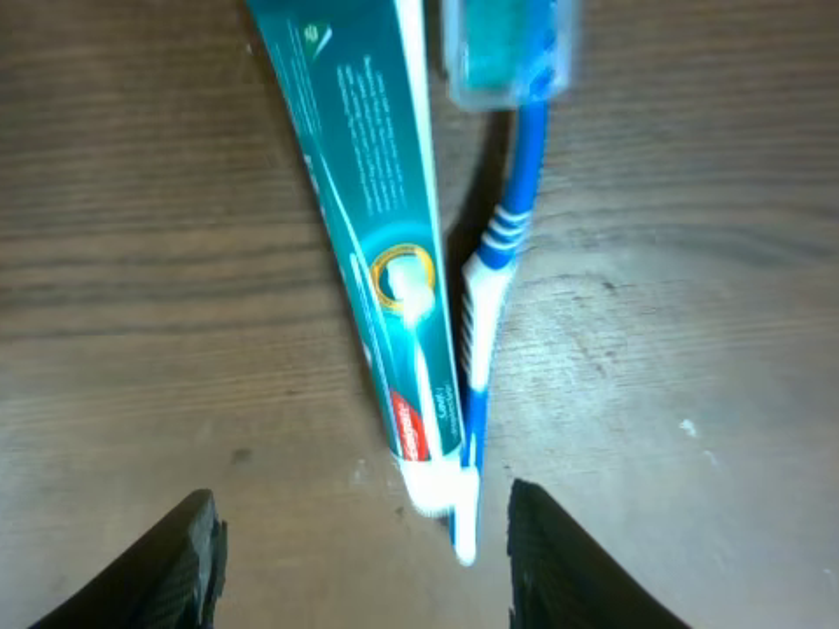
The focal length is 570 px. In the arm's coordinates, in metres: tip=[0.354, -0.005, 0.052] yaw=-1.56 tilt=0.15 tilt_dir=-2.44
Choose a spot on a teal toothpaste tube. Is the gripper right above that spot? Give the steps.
Teal toothpaste tube: at (345, 46)
Going straight down, the gripper lands at: (321, 318)
Gap right in the picture ≈ 0.005 m
Gap up in the picture ≈ 0.067 m
Picture right, in the arm's axes = (cos(yaw), sin(yaw)) = (cos(-1.56), sin(-1.56)) = (0.011, -1.000)
Picture up, in the arm's axes = (-sin(yaw), cos(yaw)) = (1.000, 0.011)
Move = gap right * picture right + gap up * picture up = 0.005 * (0.011, -1.000) + 0.067 * (1.000, 0.011) = (0.067, -0.004) m
Target = tip + move = (0.354, -0.005) + (0.067, -0.004) = (0.421, -0.009) m
Distance to move = sqrt(0.067^2 + (-0.004)^2) = 0.067 m
Lined up (within 0.02 m)? 0.067 >= 0.02, so no
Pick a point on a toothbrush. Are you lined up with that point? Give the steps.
Toothbrush: at (513, 69)
Going straight down, the gripper lands at: (321, 318)
Gap right in the picture ≈ 0.037 m
Gap up in the picture ≈ 0.063 m
Picture right, in the arm's axes = (cos(yaw), sin(yaw)) = (cos(-1.56), sin(-1.56)) = (0.011, -1.000)
Picture up, in the arm's axes = (-sin(yaw), cos(yaw)) = (1.000, 0.011)
Move = gap right * picture right + gap up * picture up = 0.037 * (0.011, -1.000) + 0.063 * (1.000, 0.011) = (0.063, -0.036) m
Target = tip + move = (0.354, -0.005) + (0.063, -0.036) = (0.417, -0.041) m
Distance to move = sqrt(0.063^2 + (-0.036)^2) = 0.073 m
Lined up (within 0.02 m)? 0.073 >= 0.02, so no
